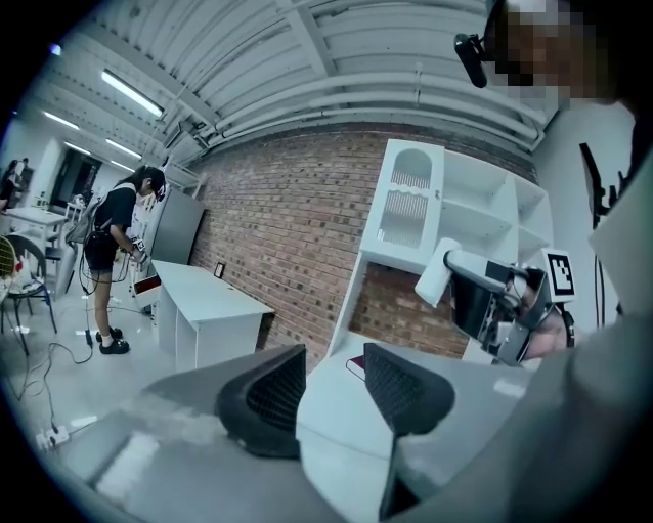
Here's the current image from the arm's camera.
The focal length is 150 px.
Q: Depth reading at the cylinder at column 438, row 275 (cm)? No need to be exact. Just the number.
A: 17
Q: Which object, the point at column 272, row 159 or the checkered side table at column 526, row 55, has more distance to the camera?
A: Not found
